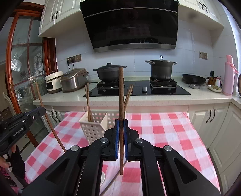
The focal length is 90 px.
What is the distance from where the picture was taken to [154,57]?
0.944 metres

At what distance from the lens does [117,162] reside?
0.273 m

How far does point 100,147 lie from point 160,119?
48.8 cm

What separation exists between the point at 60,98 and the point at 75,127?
408mm

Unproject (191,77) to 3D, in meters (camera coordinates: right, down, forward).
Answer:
(0.746, -0.240, 0.765)

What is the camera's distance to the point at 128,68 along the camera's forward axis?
1.044m

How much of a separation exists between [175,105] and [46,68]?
1.642m

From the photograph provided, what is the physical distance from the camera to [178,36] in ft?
2.514

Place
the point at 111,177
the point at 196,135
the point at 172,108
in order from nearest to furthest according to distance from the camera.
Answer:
the point at 111,177
the point at 196,135
the point at 172,108

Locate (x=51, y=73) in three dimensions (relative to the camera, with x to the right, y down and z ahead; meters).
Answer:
(-0.855, -0.317, 0.874)

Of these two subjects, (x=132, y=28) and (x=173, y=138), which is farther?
(x=132, y=28)

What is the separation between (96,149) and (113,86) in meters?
0.724

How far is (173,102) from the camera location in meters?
0.495

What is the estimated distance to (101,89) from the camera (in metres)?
0.775

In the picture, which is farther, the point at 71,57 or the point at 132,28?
the point at 71,57

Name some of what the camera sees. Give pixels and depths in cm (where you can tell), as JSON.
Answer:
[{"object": "held stick", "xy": [128, 96]}, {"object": "cloth", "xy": [165, 129], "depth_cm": 40.3}, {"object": "chopstick", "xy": [120, 96]}]

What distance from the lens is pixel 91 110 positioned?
0.348m

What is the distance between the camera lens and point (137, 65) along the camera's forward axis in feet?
3.323
